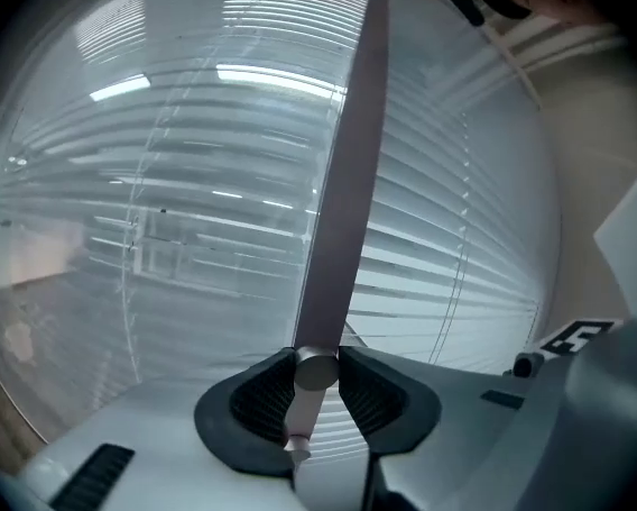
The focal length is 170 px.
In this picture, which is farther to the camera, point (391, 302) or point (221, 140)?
point (391, 302)

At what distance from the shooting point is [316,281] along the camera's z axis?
10.1 centimetres

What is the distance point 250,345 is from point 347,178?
14.6 centimetres

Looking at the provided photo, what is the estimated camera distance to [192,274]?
0.363 ft

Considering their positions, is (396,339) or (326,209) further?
(396,339)

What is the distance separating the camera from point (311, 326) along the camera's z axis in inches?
3.97

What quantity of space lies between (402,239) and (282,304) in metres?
0.12

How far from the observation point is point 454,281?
175 mm

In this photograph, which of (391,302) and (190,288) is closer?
(190,288)

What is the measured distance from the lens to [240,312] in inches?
4.73

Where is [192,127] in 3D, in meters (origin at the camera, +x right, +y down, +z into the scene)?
(-0.102, -0.107, 0.101)

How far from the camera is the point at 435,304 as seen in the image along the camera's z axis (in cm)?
17.0

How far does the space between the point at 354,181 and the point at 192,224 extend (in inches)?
4.71

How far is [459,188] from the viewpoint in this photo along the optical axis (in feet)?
0.55

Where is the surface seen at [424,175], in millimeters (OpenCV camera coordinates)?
(110, -84, 153)

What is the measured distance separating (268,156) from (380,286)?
0.14m

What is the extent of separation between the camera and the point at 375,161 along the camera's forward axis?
104 millimetres

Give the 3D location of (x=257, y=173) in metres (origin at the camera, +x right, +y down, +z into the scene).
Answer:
(-0.045, -0.062, 0.116)

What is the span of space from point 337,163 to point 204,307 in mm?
142

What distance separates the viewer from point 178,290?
0.11 metres
